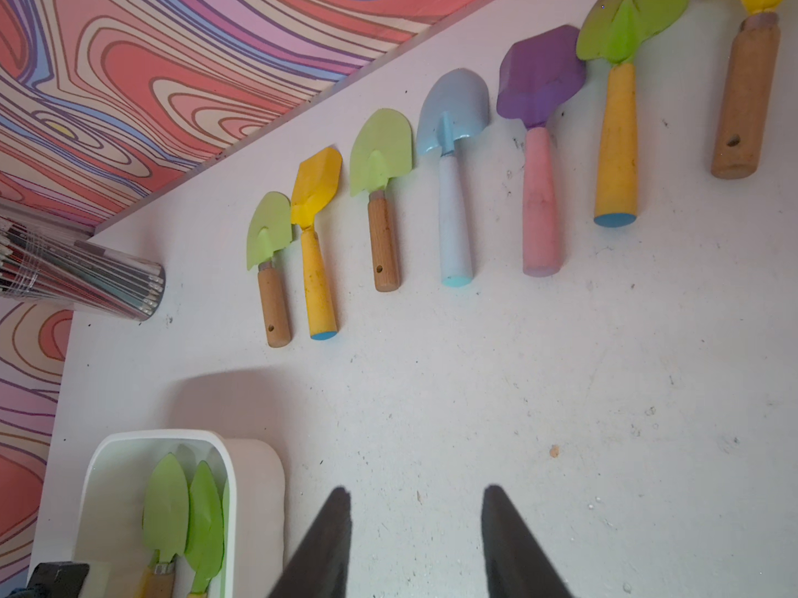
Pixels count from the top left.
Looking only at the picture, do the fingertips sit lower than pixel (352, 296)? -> Yes.
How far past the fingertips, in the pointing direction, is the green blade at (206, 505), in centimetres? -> About 18.5 centimetres, forward only.
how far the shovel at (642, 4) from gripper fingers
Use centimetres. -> About 33.5 centimetres from the shovel at (642, 4).
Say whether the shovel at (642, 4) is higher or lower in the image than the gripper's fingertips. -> The shovel at (642, 4) is higher in the image.
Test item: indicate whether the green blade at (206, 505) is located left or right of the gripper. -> My answer: left.
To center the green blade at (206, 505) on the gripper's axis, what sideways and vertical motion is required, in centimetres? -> You'd move 21.4 centimetres to the left and 25.8 centimetres down.
